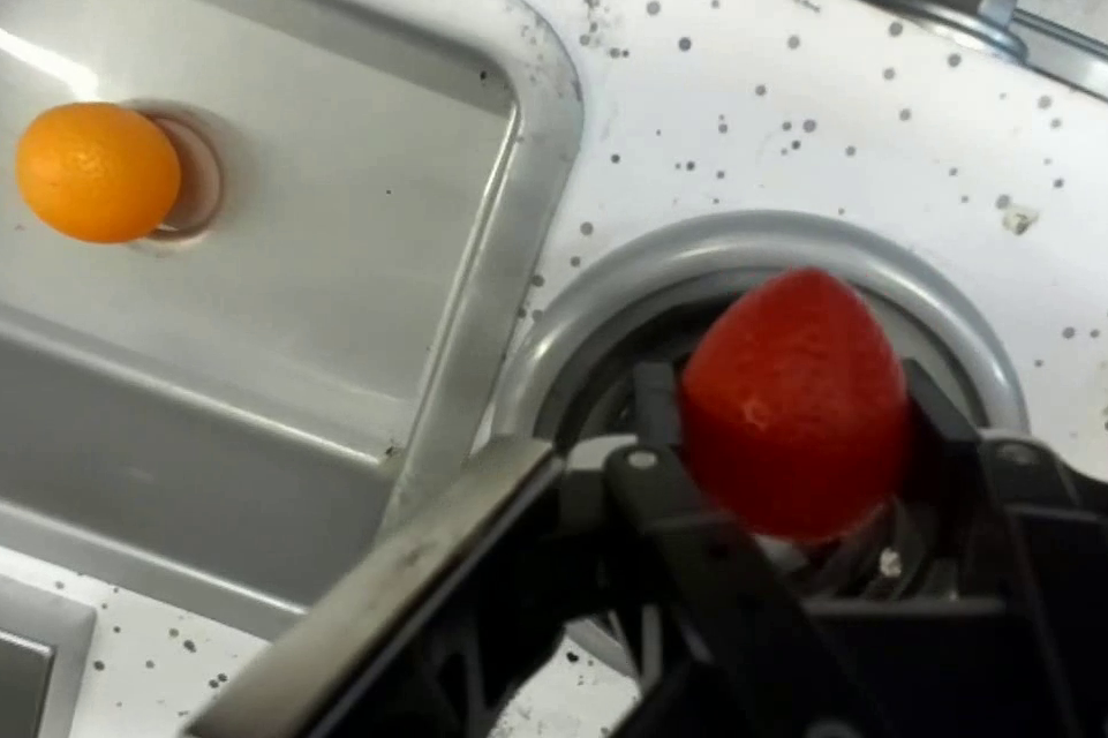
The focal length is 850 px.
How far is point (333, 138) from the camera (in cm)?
28.0
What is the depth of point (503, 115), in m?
0.28
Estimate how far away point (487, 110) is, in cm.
27.5
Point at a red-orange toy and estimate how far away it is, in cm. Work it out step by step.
Pixel: (794, 405)
Endpoints: (696, 346), (904, 475)
Span in the image = √((904 − 696)² + (475 − 346)²) = 245 px
Real span ≈ 4.5 cm
Depth = focal length × real span ÷ span in the image = 850 × 4.5 ÷ 245 = 15.6 cm
